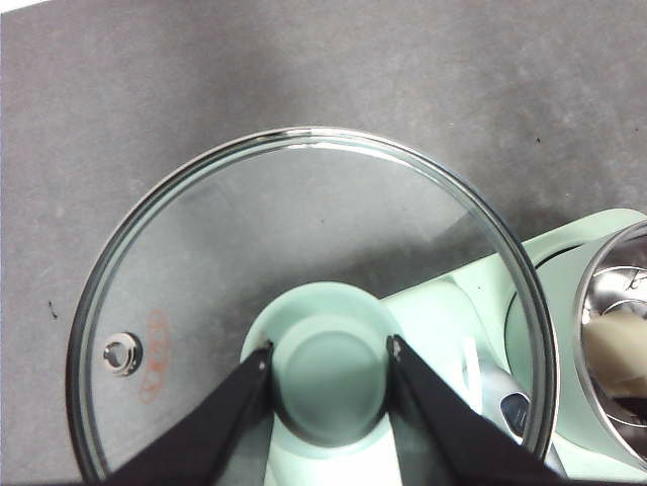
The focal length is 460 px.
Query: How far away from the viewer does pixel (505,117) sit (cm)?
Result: ~44.3 cm
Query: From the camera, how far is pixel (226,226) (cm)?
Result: ~40.1 cm
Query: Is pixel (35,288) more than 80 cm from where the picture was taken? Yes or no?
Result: No
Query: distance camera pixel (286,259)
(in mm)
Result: ~399 mm
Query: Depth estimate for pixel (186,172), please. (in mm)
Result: ~159 mm
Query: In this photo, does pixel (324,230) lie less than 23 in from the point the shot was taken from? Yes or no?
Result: Yes
